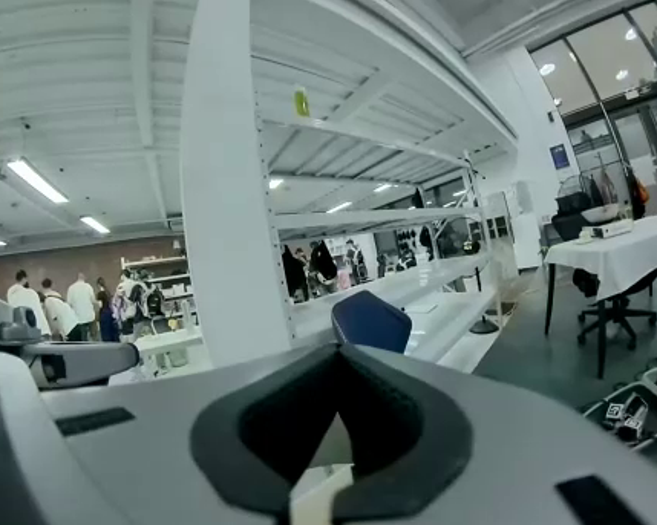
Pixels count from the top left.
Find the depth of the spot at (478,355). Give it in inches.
64.5 inches.
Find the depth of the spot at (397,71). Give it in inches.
56.1 inches.
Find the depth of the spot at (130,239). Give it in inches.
151.4 inches.
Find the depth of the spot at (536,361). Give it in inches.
46.6 inches.
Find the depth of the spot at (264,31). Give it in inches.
43.2 inches.
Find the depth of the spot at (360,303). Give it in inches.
33.0 inches.
